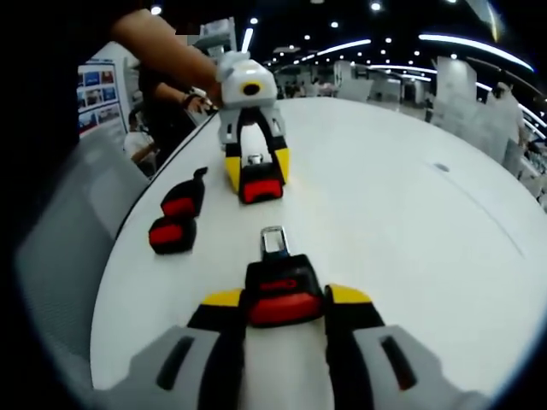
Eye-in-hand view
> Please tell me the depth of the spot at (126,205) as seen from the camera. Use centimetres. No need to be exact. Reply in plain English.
The camera sees the spot at (126,205) at a depth of 26 centimetres.
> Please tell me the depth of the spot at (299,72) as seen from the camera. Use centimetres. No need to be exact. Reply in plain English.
The z-distance from the camera to the spot at (299,72) is 445 centimetres.
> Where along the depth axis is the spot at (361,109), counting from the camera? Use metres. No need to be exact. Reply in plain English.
The spot at (361,109) sits 0.76 metres from the camera.
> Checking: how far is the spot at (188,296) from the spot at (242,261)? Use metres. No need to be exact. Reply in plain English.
From the spot at (188,296) to the spot at (242,261) it is 0.06 metres.
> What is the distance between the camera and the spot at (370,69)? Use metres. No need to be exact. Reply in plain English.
The distance from the camera to the spot at (370,69) is 3.68 metres.
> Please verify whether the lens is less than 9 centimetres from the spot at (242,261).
nope
